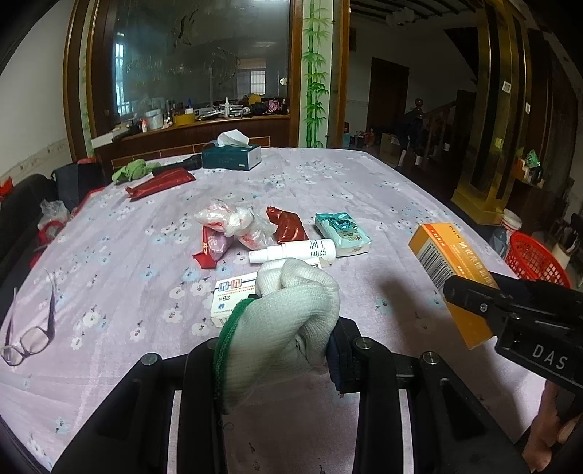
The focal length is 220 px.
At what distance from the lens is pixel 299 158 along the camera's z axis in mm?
656

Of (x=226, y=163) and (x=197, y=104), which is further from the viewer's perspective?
(x=197, y=104)

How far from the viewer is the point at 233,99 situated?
1.037m

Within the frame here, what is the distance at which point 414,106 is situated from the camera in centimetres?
381.1

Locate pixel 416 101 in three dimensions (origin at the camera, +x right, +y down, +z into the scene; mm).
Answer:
(1804, -2010, 2355)

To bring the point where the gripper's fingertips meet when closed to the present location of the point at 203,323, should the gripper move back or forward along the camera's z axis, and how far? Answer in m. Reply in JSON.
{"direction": "forward", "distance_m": 0.067}

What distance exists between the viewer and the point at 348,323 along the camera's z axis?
0.093m

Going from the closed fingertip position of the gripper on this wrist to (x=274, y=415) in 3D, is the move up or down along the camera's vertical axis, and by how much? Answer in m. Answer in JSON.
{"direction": "down", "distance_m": 0.095}

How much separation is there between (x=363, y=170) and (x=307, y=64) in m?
0.903

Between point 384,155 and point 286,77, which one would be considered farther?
point 384,155

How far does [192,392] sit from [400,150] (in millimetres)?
3834

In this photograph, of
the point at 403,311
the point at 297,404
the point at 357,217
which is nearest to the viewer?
the point at 297,404

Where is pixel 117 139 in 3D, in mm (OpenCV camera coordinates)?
(-967, -579, 877)

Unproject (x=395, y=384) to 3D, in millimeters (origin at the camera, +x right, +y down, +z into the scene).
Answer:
(33, 44, 54)

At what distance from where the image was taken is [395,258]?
0.283 meters

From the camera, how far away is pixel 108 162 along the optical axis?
967 mm

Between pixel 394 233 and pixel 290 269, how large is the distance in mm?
282

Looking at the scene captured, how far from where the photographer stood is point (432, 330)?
0.618 feet

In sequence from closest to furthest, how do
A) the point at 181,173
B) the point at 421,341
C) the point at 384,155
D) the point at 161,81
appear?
the point at 421,341
the point at 181,173
the point at 161,81
the point at 384,155

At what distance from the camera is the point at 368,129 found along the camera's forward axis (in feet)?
14.051

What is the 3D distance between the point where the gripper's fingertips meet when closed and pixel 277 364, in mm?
50

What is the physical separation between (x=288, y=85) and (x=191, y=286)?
1153 mm

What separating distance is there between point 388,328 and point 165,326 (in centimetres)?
22.3

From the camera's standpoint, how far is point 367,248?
0.287m

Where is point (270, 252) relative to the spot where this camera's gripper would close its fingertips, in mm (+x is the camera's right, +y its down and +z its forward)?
(-23, -23, 128)

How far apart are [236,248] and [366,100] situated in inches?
198.59

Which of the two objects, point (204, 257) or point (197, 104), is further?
point (197, 104)
